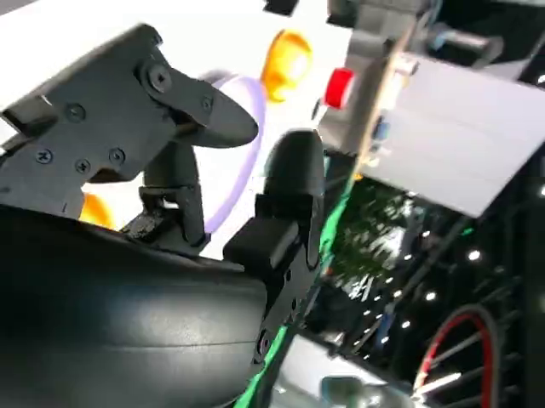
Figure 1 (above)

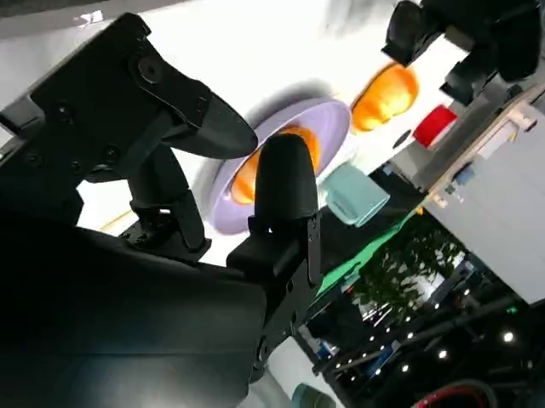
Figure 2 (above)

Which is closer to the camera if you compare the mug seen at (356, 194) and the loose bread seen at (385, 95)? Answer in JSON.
{"estimate": "loose bread"}
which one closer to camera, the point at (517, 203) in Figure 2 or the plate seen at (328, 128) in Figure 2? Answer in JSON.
{"estimate": "plate seen at (328, 128) in Figure 2"}
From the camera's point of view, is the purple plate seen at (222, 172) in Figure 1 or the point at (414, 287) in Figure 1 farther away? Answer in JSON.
{"estimate": "point at (414, 287) in Figure 1"}
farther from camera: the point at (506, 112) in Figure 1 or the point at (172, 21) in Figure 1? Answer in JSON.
{"estimate": "point at (506, 112) in Figure 1"}
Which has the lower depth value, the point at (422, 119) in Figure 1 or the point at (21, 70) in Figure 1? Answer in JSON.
{"estimate": "point at (21, 70) in Figure 1"}
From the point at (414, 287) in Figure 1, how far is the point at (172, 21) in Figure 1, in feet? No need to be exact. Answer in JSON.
{"estimate_ft": 17}
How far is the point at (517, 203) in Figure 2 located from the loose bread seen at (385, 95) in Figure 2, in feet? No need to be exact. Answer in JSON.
{"estimate_ft": 7}
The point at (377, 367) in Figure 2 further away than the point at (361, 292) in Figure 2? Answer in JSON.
{"estimate": true}
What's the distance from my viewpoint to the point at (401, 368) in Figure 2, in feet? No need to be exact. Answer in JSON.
{"estimate_ft": 15}
